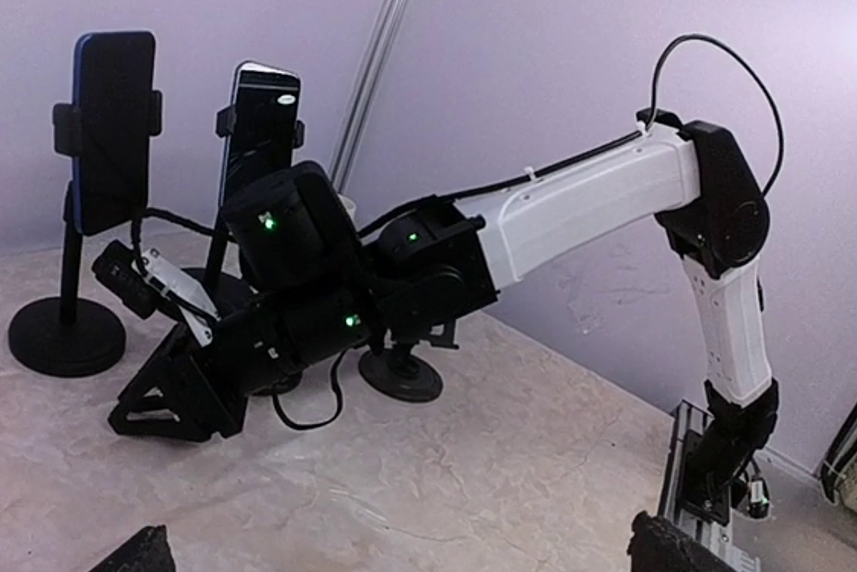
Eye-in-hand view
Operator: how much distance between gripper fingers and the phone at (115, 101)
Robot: around 14.0 in
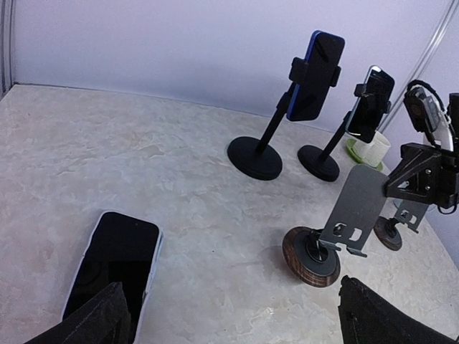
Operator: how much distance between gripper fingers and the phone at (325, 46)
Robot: around 13.3 in
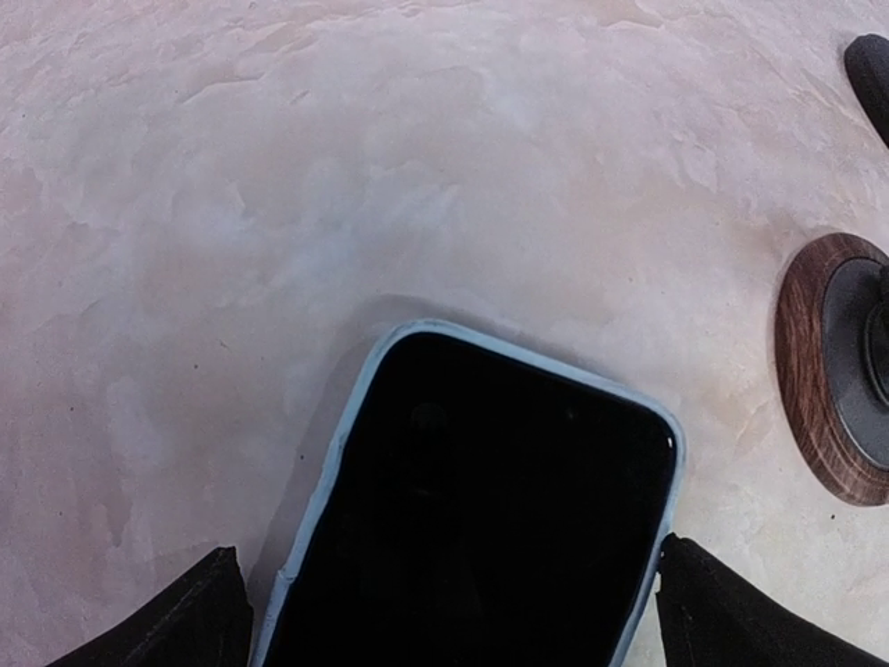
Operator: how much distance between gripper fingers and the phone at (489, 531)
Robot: around 0.5 in
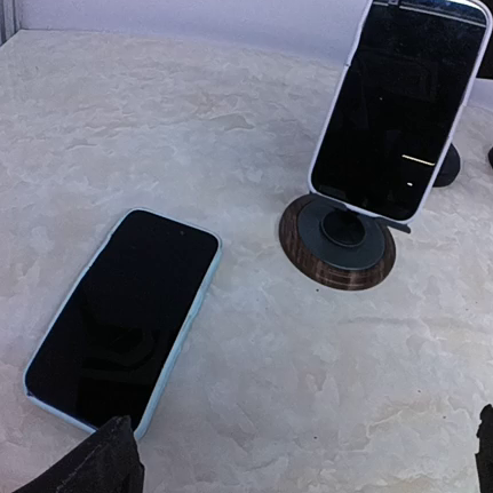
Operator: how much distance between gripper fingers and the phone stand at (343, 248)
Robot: around 8.2 in
